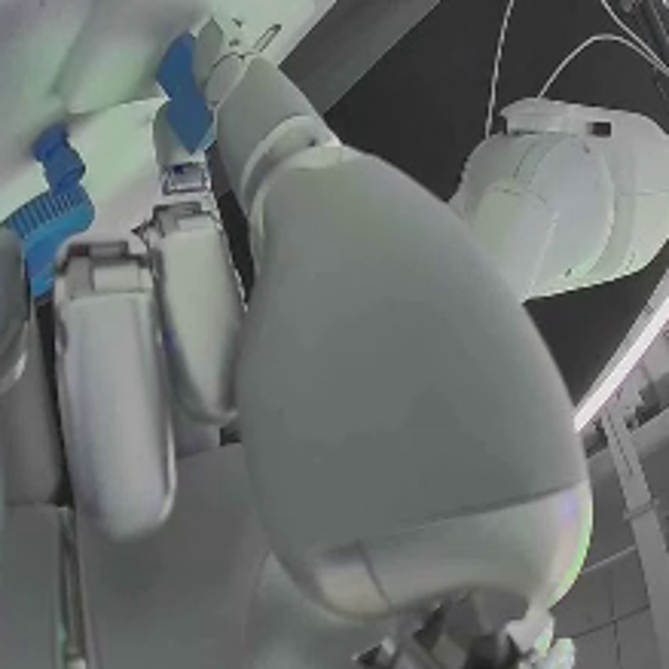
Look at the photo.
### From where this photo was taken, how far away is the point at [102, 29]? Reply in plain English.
Approximately 8.1 cm.

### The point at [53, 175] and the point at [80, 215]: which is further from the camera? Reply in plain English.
the point at [80, 215]

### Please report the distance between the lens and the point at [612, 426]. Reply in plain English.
Around 261.2 cm.

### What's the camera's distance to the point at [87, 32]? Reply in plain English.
Looks like 8.0 cm.

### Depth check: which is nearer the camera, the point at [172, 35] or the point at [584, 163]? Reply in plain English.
It looks like the point at [172, 35] is nearer.

